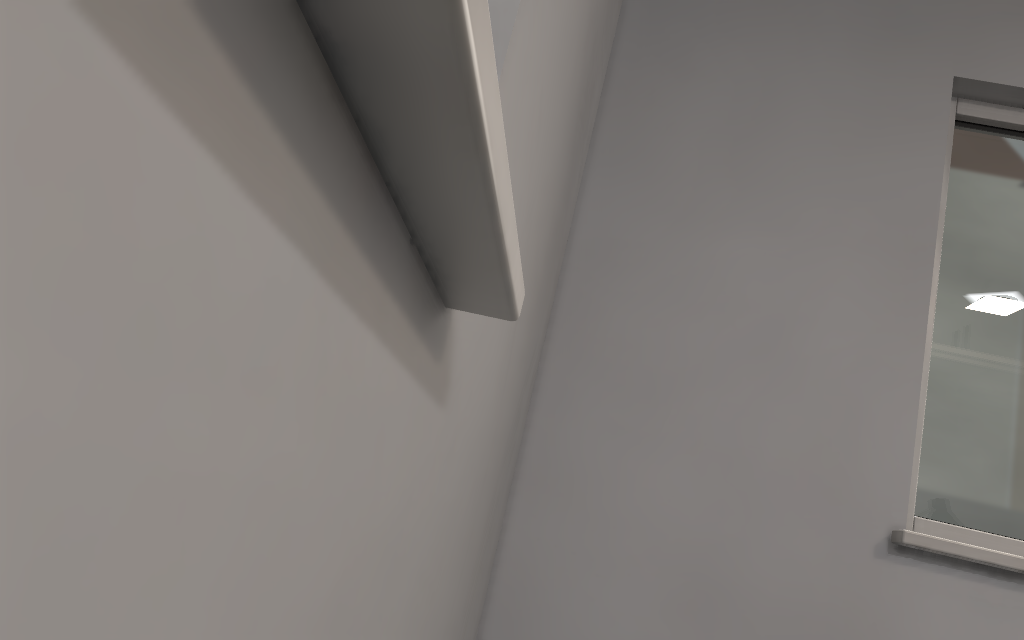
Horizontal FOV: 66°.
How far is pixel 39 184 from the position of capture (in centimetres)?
17.0

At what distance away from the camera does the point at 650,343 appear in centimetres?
189.7

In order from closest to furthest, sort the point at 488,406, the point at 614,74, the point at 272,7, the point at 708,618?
the point at 272,7 → the point at 488,406 → the point at 708,618 → the point at 614,74

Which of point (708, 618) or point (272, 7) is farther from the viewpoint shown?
point (708, 618)

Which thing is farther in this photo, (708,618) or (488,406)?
(708,618)

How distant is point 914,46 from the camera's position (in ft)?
6.780

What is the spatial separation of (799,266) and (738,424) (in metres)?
0.423

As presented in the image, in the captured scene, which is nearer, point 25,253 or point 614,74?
point 25,253

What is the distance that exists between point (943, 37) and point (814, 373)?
3.236ft

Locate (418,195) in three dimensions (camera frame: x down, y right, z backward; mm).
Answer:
(-65, -49, -415)

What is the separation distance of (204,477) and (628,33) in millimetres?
2066

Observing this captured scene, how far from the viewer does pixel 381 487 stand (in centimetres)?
54.5

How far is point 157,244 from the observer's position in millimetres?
218

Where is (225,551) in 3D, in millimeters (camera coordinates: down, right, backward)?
(90, -112, -307)

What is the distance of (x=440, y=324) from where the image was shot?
2.060 feet

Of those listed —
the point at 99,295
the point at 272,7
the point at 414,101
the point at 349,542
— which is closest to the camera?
the point at 99,295

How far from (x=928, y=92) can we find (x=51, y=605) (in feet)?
7.471

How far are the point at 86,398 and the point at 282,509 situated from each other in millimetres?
172

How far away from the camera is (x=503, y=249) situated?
1.545 ft

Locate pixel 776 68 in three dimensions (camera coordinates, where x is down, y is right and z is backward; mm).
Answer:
(-660, 695, -2071)

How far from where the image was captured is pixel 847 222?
195.0 cm

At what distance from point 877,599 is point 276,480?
5.676 feet

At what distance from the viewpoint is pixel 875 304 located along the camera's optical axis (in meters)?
1.892
